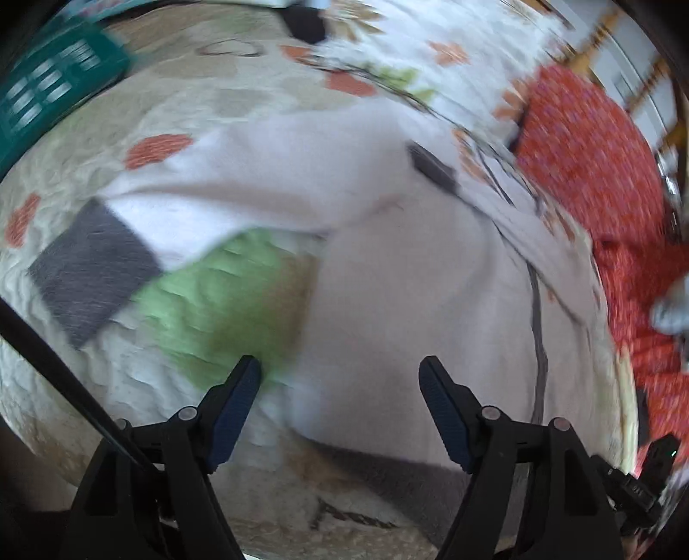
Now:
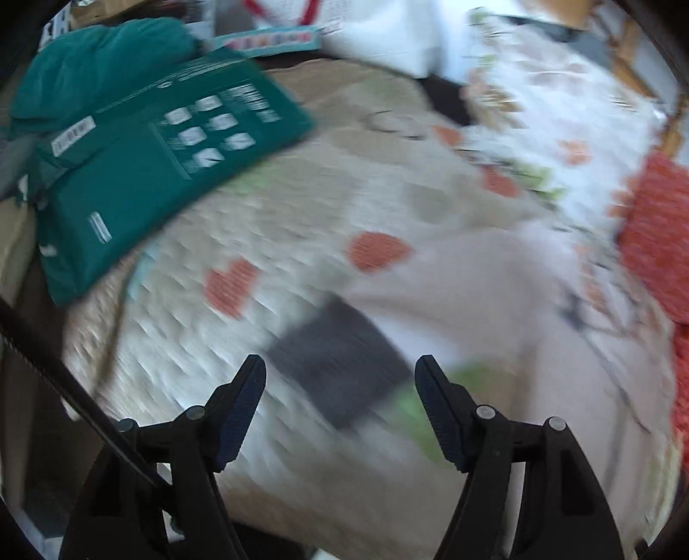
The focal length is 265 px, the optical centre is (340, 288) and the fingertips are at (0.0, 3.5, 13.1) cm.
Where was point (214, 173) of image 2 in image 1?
[33, 127]
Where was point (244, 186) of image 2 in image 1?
[57, 130]
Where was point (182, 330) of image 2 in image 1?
out of view
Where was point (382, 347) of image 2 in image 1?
[124, 239]
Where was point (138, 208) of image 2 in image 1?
out of view
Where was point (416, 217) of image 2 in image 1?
[215, 115]
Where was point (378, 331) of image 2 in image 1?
[122, 222]
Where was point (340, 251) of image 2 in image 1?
[116, 160]
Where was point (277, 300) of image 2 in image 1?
[48, 219]
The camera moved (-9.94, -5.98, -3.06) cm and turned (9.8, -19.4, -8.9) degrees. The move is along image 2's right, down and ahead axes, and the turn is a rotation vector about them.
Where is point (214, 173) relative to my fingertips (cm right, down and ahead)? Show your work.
Match in image 1: (33, 127)
Lens distortion: too large to triangulate
Depth ≈ 21.1 cm
Right of the camera ≈ -11.8 cm
Down from the camera ≈ -10.7 cm
From the fingertips = (right, down, depth) - fingertips = (-11.8, -10.7, 21.1) - (0.0, 3.5, 13.1) = (-11.8, -14.2, 8.0) cm
If I closed now, would that point be between the fingertips? no
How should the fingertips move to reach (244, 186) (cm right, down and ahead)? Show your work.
Match in image 1: (57, 130)
Lens distortion: too large to triangulate
Depth ≈ 23.2 cm
Right of the camera ≈ -9.3 cm
Down from the camera ≈ -9.9 cm
From the fingertips = (right, down, depth) - fingertips = (-9.3, -9.9, 23.2) - (0.0, 3.5, 13.1) = (-9.3, -13.4, 10.1) cm
If I closed now, would that point be between the fingertips? no
